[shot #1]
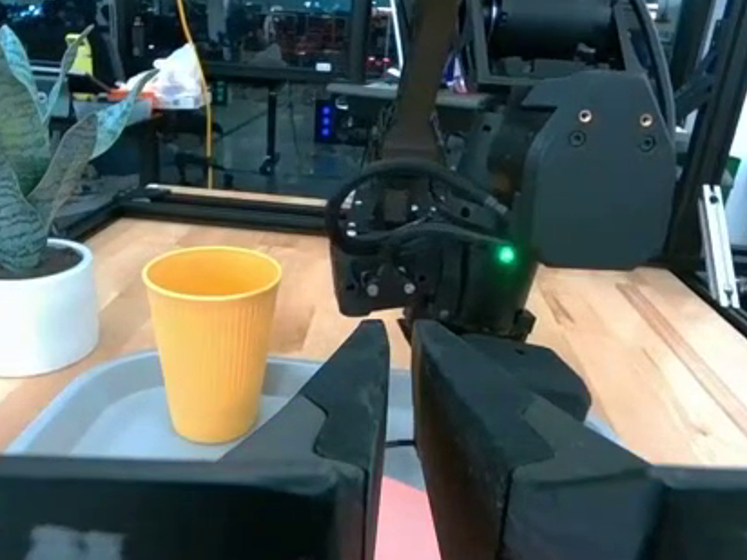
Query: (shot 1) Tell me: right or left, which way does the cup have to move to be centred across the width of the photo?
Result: right
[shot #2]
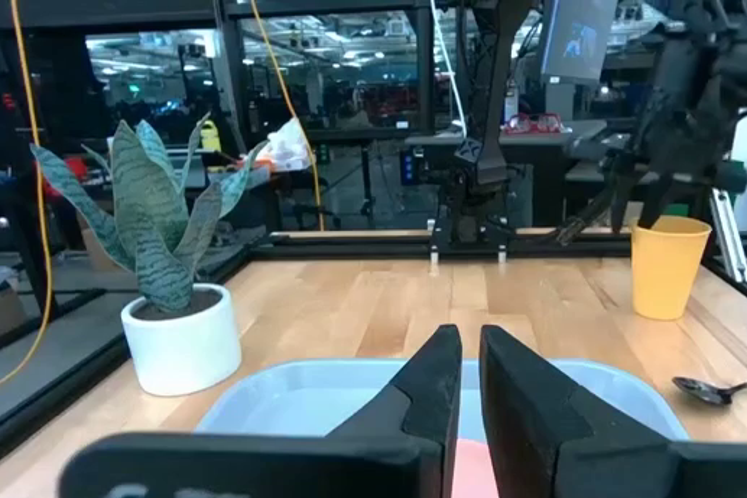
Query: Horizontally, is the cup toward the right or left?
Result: right
